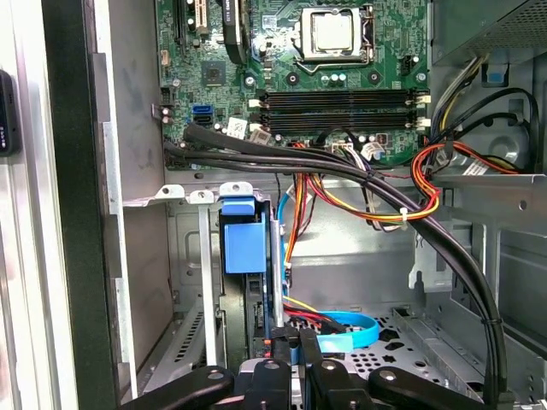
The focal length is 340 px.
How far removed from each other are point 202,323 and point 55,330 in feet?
0.552

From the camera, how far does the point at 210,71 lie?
304 mm

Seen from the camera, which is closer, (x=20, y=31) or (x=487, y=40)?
(x=487, y=40)

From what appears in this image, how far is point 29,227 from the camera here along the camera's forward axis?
330 mm

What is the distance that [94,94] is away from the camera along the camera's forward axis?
6.17 inches

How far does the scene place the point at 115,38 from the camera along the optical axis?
22.5 centimetres

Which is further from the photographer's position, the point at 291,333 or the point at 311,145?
the point at 311,145

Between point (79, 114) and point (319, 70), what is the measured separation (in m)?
0.218

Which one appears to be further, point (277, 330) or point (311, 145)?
point (311, 145)

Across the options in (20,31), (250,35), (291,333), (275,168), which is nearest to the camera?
(291,333)

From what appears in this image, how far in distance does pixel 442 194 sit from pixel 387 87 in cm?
10.9

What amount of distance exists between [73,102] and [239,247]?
4.10 inches

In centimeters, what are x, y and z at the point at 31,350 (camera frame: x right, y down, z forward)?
(-24.8, 14.5, 34.2)

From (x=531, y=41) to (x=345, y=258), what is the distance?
238 mm

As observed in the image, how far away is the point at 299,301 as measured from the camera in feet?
1.126

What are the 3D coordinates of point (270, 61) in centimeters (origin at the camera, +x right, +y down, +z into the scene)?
(-0.3, -13.3, 30.4)

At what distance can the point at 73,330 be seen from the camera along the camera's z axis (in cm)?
16.2

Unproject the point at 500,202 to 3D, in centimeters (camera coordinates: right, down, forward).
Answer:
(15.0, -0.5, 22.1)

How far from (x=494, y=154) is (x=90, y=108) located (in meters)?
0.349

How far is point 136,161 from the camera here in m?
0.253

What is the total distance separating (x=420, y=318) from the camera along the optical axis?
1.094ft

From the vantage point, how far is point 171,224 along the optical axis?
1.082 feet

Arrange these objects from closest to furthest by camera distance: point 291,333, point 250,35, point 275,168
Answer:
point 291,333
point 275,168
point 250,35
